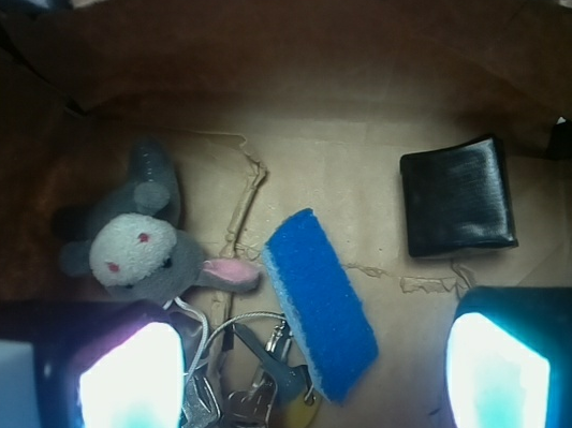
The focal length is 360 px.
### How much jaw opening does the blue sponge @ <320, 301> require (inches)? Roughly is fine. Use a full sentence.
Side to side, the width of the blue sponge @ <320, 301> is about 1 in.

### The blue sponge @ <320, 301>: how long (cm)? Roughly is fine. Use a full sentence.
The real-world length of the blue sponge @ <320, 301> comes to approximately 7 cm.

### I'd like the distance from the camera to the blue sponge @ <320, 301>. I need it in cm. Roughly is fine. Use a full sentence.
The z-distance from the camera to the blue sponge @ <320, 301> is 14 cm.

